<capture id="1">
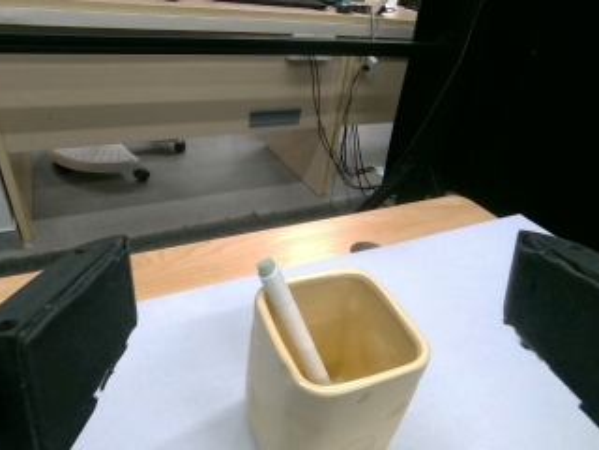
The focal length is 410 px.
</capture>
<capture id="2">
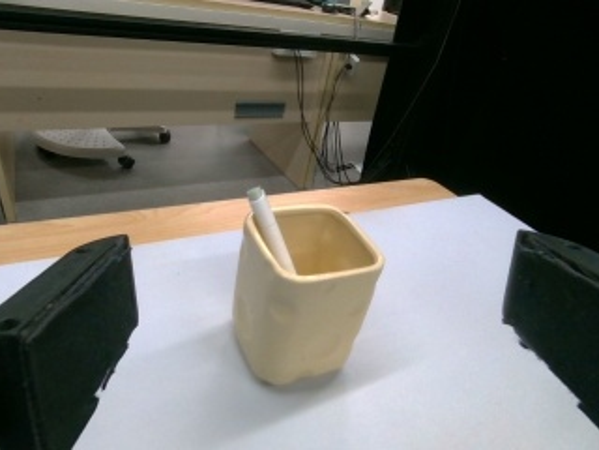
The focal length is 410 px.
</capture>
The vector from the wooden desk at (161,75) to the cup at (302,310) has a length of 51 inches.
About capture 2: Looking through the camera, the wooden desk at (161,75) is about 53 inches away.
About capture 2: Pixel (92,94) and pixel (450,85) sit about 49 inches from each other.
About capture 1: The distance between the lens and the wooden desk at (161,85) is 51 inches.
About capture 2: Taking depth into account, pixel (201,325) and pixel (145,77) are 48 inches apart.
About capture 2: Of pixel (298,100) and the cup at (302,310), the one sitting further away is pixel (298,100).
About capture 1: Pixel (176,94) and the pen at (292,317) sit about 50 inches from each other.
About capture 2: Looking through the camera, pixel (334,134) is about 75 inches away.
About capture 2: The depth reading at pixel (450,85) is 59 inches.
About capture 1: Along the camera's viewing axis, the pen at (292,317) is 9 inches out.
